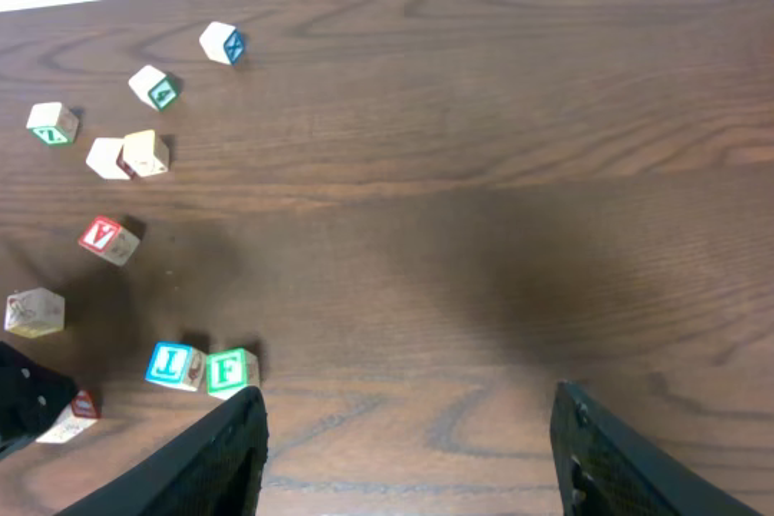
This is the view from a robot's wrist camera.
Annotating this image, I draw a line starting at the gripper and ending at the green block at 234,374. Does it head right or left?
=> Left.
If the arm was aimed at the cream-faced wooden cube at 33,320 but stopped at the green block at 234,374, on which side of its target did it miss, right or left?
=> Right.
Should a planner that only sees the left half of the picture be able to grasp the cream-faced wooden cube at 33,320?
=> Yes.
